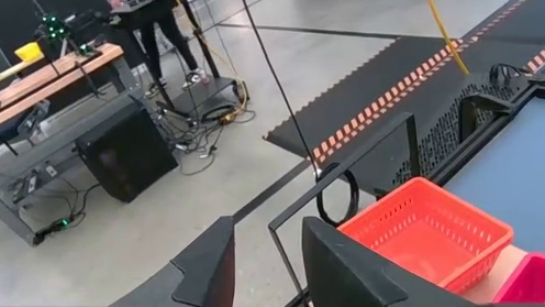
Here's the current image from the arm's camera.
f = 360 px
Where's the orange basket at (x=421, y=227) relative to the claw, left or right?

right

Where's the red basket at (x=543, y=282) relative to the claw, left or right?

right

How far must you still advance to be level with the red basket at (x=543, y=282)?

approximately 147 mm

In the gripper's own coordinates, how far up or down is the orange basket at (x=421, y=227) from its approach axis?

143 mm down

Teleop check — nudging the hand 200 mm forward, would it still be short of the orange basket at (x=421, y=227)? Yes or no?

yes

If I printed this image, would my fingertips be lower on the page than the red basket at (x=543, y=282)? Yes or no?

no

